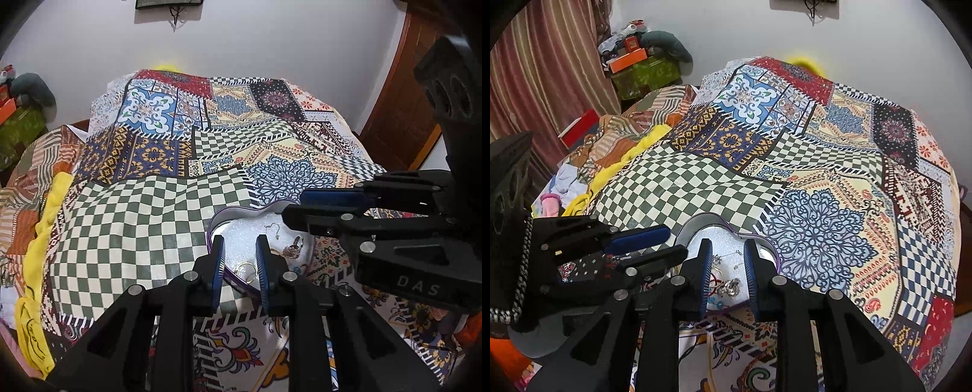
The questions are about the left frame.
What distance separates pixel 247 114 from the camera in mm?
468

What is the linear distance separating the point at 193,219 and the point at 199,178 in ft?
0.268

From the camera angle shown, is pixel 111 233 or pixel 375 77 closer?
pixel 111 233

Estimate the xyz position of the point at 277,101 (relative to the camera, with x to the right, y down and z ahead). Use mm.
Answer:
(118, -308, 555)

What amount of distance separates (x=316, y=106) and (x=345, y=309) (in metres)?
0.637

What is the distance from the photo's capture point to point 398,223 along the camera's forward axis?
2.54 inches

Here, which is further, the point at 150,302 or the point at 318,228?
the point at 318,228

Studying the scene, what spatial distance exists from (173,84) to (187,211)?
1.339 feet

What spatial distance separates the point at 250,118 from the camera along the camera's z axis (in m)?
0.440

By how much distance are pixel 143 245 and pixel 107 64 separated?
4.189 ft

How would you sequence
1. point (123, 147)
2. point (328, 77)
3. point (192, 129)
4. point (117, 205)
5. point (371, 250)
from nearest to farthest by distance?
point (371, 250)
point (117, 205)
point (123, 147)
point (192, 129)
point (328, 77)

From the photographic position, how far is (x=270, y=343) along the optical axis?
0.121 m

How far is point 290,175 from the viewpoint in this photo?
9.87 inches

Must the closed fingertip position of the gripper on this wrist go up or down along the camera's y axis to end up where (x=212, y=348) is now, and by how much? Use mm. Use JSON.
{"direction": "down", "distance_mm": 95}

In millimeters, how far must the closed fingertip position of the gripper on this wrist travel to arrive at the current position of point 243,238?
37

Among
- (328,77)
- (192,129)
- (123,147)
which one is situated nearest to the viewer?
(123,147)

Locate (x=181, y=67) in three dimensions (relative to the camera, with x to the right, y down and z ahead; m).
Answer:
(-0.390, -0.820, 0.947)

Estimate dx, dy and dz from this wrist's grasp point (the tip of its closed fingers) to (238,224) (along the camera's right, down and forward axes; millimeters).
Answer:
(-2, -6, 47)

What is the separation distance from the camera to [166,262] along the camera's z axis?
0.521 feet

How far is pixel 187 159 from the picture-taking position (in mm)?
295

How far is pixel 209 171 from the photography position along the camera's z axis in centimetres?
27.1

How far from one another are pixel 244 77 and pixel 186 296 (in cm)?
71.4

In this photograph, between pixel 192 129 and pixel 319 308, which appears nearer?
pixel 319 308

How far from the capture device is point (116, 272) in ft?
0.434

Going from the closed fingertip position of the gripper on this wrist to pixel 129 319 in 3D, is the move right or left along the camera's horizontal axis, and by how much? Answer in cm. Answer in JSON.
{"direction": "left", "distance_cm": 4.1}

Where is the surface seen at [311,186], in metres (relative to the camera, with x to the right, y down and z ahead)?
(0.092, -0.011, 0.235)
